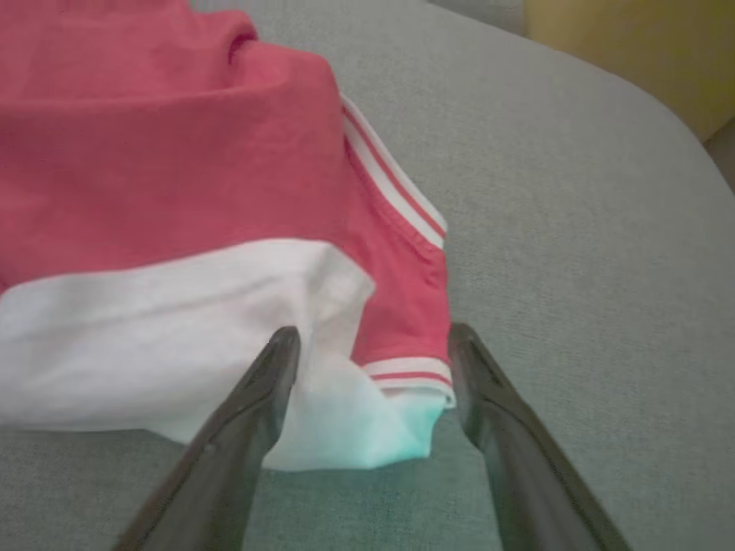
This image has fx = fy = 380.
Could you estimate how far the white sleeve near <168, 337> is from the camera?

About 10.9 cm

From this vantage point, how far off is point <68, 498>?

About 11.7 cm

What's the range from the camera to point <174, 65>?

About 14.8 cm

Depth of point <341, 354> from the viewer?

About 12.4 cm

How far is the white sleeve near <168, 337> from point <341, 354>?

About 5.3 cm

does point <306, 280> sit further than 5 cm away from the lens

Yes

